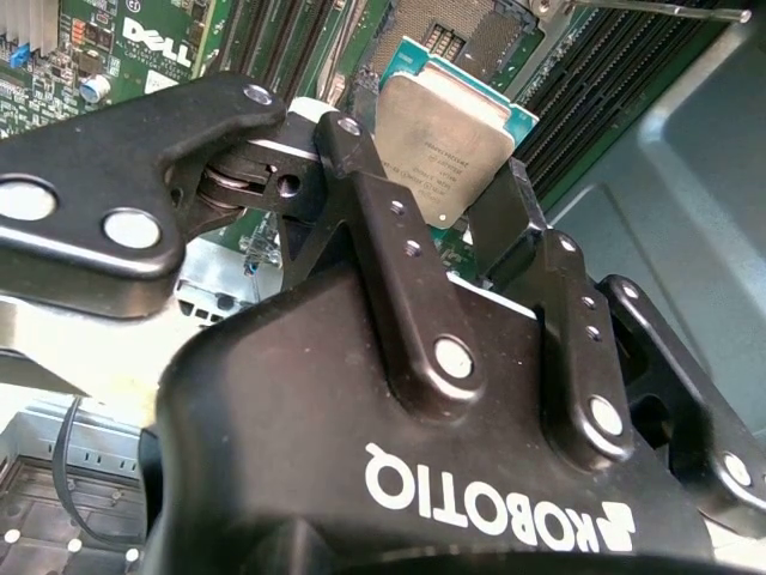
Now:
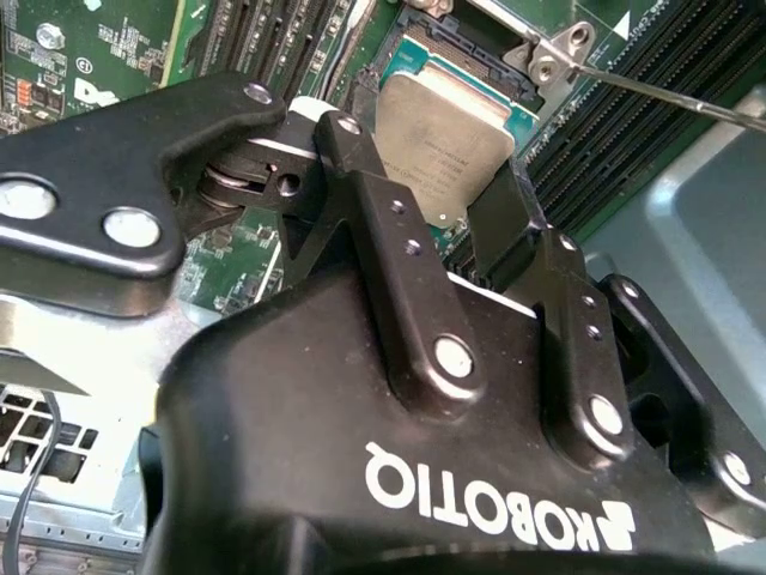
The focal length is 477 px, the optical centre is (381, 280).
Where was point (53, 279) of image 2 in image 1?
on the gripper
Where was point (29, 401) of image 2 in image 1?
hidden
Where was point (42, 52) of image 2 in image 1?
out of view
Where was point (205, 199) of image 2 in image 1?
on the gripper
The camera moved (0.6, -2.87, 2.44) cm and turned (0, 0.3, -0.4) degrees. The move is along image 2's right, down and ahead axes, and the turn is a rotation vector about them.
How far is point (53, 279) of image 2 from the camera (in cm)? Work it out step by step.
Match in image 1: it moves with the camera, so can't triangulate
Estimated depth ≈ 6.4 cm
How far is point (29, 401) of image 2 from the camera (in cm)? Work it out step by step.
Match in image 1: hidden, so can't triangulate
Estimated depth ≈ 24.1 cm
